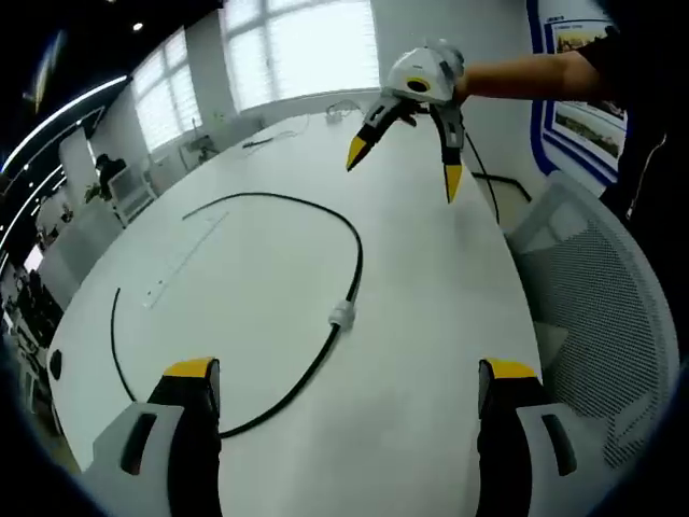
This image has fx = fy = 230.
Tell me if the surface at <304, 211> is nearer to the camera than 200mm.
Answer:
no
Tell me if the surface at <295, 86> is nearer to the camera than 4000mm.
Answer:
yes
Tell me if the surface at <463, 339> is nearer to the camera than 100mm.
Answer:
no
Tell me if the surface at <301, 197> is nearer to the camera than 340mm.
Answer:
no
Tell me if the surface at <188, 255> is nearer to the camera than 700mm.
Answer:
yes
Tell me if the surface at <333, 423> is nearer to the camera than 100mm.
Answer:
no
